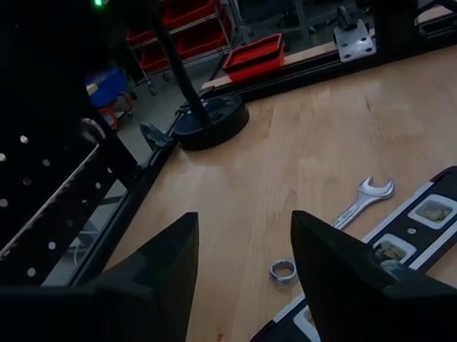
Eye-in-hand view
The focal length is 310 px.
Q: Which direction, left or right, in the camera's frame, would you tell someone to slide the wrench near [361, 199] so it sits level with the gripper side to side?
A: left
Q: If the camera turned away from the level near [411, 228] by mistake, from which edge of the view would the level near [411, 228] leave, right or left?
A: right
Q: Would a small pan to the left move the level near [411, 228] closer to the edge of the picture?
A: yes
